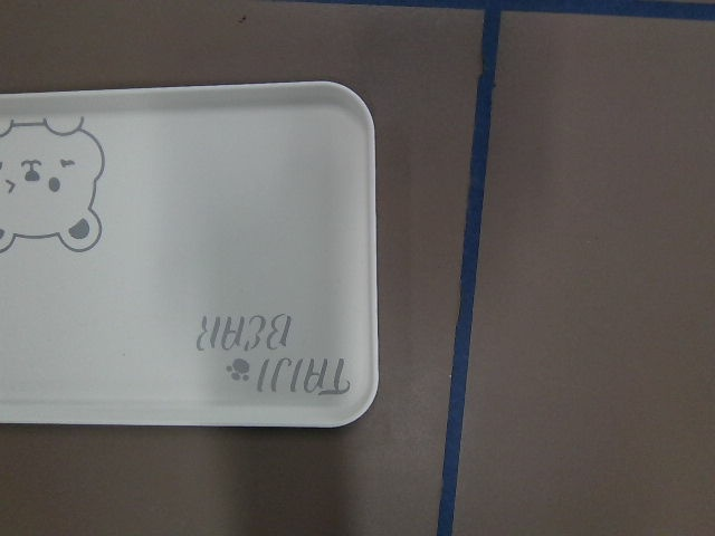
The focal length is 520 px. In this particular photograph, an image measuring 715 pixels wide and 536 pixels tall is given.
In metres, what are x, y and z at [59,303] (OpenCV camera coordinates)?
(-0.206, 0.025, 0.356)

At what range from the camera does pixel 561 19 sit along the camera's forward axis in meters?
0.320

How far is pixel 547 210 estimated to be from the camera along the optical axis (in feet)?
1.084

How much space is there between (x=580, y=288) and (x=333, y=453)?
19.8 centimetres

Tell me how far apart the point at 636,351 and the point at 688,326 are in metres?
0.036

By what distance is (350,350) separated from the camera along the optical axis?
344 millimetres

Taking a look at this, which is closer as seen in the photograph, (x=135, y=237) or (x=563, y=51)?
(x=563, y=51)

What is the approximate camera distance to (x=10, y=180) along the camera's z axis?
0.350 metres

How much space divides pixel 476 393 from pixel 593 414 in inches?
3.06

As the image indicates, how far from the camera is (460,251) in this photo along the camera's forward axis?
1.101 ft

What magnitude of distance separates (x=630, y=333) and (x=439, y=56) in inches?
8.50

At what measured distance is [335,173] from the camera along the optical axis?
0.335 m

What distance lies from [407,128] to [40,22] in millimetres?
253

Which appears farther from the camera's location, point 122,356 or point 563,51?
point 122,356

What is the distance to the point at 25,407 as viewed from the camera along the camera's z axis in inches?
14.18

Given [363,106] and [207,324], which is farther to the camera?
[207,324]

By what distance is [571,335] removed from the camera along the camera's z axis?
0.336 metres

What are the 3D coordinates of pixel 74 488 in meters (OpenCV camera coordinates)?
(-0.203, 0.159, 0.367)

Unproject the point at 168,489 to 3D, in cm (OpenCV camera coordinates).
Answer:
(-13.4, 15.7, 36.3)

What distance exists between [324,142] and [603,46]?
0.184 metres

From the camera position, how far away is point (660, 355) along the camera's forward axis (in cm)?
33.4
